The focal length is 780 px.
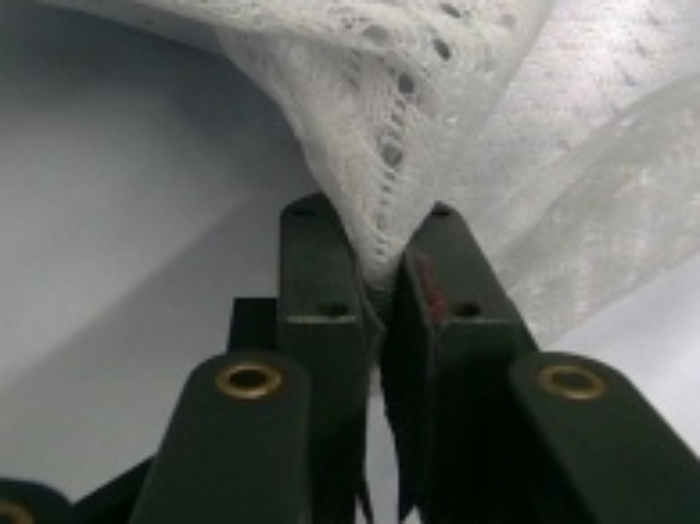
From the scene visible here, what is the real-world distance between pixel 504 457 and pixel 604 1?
9.0 cm

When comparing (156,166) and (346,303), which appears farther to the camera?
(156,166)

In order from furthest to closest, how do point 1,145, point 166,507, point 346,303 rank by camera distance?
point 1,145 → point 346,303 → point 166,507

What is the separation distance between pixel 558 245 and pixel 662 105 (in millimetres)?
28

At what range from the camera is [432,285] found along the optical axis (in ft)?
0.262

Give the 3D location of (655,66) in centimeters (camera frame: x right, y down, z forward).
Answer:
(4.9, -3.2, 12.9)

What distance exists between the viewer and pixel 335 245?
8.7cm

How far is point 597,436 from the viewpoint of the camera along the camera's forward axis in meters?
0.063

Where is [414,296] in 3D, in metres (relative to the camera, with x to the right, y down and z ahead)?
(0.006, 0.003, 0.079)

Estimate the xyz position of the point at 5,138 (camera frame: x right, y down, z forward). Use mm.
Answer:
(-49, -17, 105)

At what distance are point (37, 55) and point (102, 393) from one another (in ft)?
0.163

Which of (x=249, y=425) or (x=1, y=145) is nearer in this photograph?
(x=249, y=425)

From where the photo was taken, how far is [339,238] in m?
0.089

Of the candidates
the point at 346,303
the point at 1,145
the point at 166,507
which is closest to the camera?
the point at 166,507

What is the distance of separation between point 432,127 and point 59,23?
0.199ft

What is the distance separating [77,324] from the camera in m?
0.103

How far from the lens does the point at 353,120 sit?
8.8 centimetres

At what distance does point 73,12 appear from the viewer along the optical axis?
0.368 feet

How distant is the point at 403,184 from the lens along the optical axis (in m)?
0.088

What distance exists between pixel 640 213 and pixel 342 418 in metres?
0.053

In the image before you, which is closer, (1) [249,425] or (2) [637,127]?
(1) [249,425]

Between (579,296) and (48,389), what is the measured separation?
71 mm

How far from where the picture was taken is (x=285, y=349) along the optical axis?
7.4 centimetres
